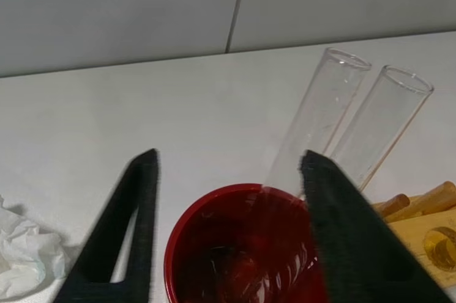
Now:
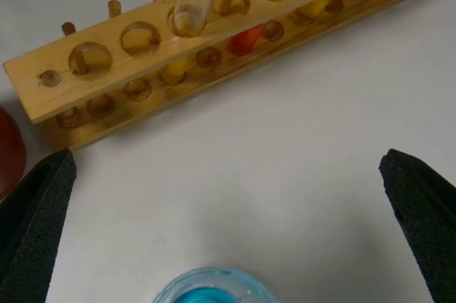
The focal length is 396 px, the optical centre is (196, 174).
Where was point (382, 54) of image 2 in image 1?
out of view
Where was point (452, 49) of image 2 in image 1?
out of view
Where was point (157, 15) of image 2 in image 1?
out of view
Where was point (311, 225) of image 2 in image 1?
out of view
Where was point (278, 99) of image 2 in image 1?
out of view
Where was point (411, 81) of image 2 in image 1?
out of view
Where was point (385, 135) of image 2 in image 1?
out of view
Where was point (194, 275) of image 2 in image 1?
out of view
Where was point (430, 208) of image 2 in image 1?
on the gripper
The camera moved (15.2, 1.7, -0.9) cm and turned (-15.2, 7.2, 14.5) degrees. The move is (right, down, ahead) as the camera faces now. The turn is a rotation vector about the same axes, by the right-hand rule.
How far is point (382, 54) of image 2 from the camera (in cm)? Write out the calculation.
Same point in image 1: out of view, so can't triangulate
Estimated depth ≈ 34.0 cm
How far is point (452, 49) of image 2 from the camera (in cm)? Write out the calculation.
Same point in image 1: out of view, so can't triangulate
Estimated depth ≈ 35.0 cm
